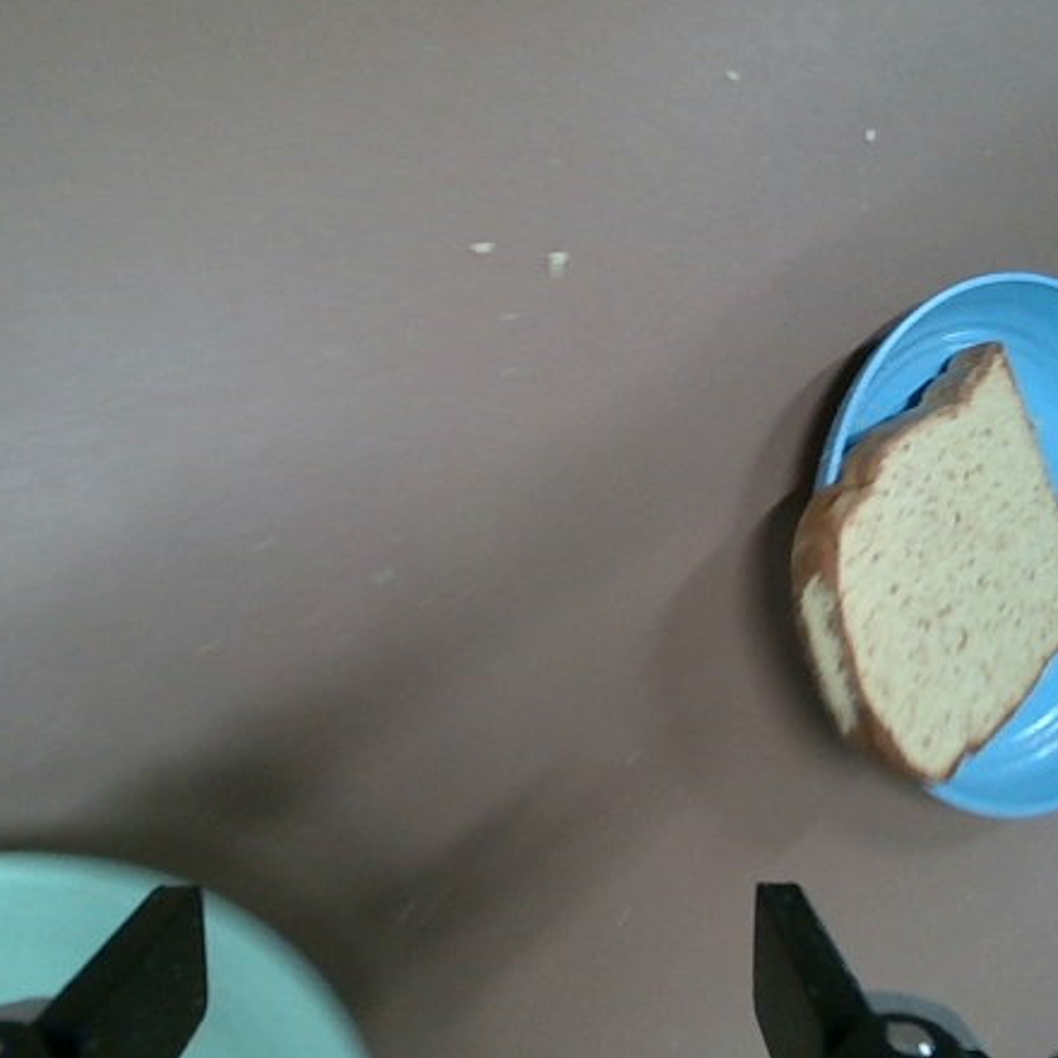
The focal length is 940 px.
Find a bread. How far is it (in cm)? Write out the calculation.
Pixel: (943, 587)
Edges: (878, 429), (992, 735)
Apparent span = √((992 − 878)² + (735 − 429)²) = 327 px
Actual span ≈ 11.2 cm
Depth = focal length × actual span ÷ apparent span = 940 × 11.2 ÷ 327 = 32.2 cm
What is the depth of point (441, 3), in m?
0.283
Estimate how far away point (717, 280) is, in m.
0.321
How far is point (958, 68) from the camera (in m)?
0.364
